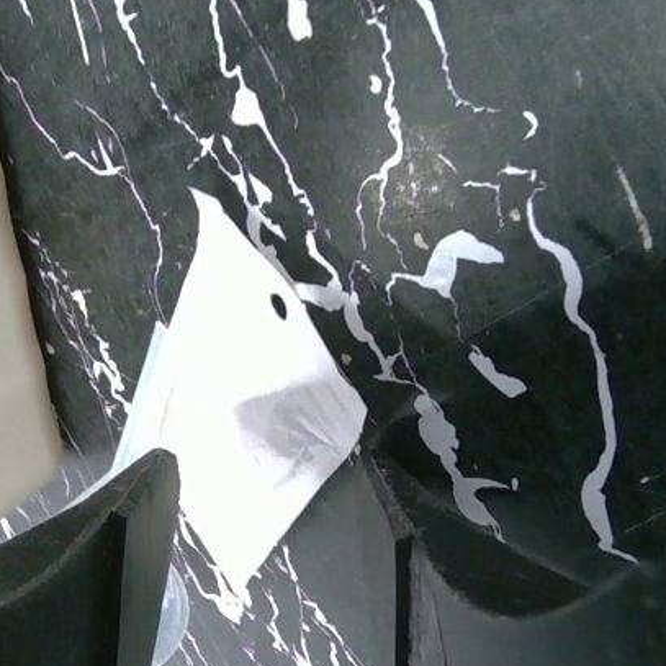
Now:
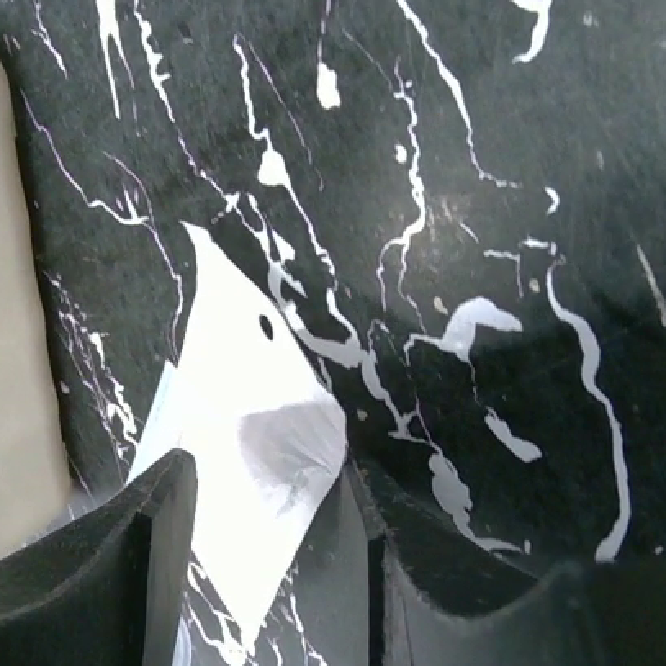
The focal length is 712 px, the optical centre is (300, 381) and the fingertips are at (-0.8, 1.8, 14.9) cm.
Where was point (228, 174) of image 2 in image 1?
[201, 116]
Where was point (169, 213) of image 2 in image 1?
[144, 161]
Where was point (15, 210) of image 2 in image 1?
out of view
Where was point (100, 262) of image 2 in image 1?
[78, 216]
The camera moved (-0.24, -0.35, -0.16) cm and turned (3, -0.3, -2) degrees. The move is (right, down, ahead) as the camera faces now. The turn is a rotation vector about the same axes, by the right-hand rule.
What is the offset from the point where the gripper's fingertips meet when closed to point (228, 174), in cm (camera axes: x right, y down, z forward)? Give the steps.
Match in image 1: (201, 116)
Lens distortion: small
Corrected for the turn = (201, 116) rotated by (-3, 0.3, 2) degrees = (215, 155)
Disparity in y = 155 - 174 = -19 px
Pixels from centre = 155 - 381 = -226 px
Depth = (focal length × move down - pixels from centre × move ahead) / disparity = (712 × (-0.35) - (-226) × (-0.16)) / (-19) = (-249.2 - 36.16) / (-19) = -285.36 / (-19) = 15.0 cm
Right of the camera = (x - centre x) × depth / focal length = (228 - 300) × 15.0 / 712 = -1.5 cm
Down from the camera = (y - centre y) × depth / focal length = (174 - 381) × 15.0 / 712 = -4.4 cm
Offset = (right, down, depth) - fingertips = (-1.5, -4.4, 15.0) - (-0.8, 1.8, 14.9) = (-0.7, -6.2, 0.1) cm
Between the fingers? no
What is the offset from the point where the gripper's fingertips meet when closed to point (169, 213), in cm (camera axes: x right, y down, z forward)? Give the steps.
Match in image 1: (144, 161)
Lens distortion: small
Corrected for the turn = (144, 161) rotated by (-3, 0.3, 2) degrees = (157, 196)
Disparity in y = 196 - 213 = -17 px
Pixels from centre = 196 - 381 = -185 px
Depth = (focal length × move down - pixels from centre × move ahead) / disparity = (712 × (-0.35) - (-185) × (-0.16)) / (-17) = (-249.2 - 29.6) / (-17) = -278.8 / (-17) = 16.4 cm
Right of the camera = (x - centre x) × depth / focal length = (169 - 300) × 16.4 / 712 = -3.0 cm
Down from the camera = (y - centre y) × depth / focal length = (213 - 381) × 16.4 / 712 = -3.9 cm
Offset = (right, down, depth) - fingertips = (-3.0, -3.9, 16.4) - (-0.8, 1.8, 14.9) = (-2.2, -5.7, 1.5) cm
Between the fingers? no
